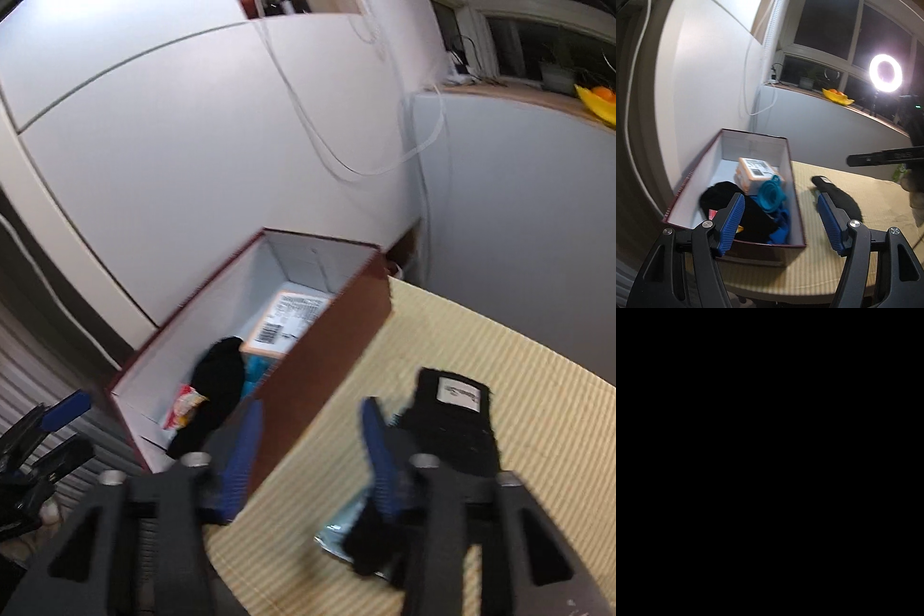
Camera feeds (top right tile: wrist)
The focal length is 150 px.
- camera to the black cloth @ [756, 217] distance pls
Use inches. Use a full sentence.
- From the viewpoint of this photo, the black cloth @ [756, 217] is 9.0 inches away.
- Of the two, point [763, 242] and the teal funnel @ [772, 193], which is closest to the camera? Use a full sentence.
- Comparing point [763, 242] with the teal funnel @ [772, 193], the nearer to the camera is point [763, 242].
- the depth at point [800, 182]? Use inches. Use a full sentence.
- The camera sees point [800, 182] at a depth of 15.3 inches.
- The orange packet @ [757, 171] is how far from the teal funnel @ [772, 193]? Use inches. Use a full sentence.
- The direct distance between the teal funnel @ [772, 193] and the orange packet @ [757, 171] works out to 2.4 inches.
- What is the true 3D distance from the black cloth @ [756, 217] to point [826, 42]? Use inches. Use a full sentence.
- distance from the black cloth @ [756, 217] to point [826, 42] is roughly 61.5 inches
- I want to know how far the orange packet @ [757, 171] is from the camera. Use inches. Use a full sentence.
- The camera is separated from the orange packet @ [757, 171] by 11.8 inches.
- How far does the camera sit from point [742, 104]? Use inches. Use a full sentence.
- The range from the camera to point [742, 104] is 20.1 inches.
